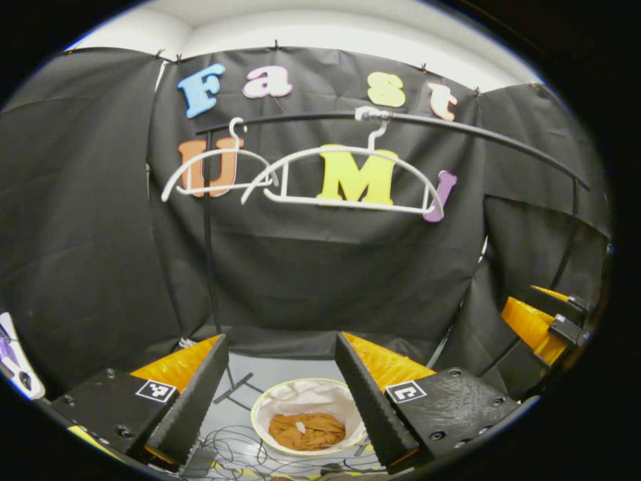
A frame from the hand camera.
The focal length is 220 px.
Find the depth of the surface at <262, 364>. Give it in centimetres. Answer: Roughly 103 centimetres
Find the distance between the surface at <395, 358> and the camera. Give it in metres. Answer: Roughly 0.11 metres
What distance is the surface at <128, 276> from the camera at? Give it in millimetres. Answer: Roughly 680 millimetres
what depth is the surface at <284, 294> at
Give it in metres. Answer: Roughly 1.00 metres
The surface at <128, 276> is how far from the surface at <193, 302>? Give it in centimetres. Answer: Roughly 41 centimetres
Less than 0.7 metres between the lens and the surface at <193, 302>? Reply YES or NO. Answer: NO
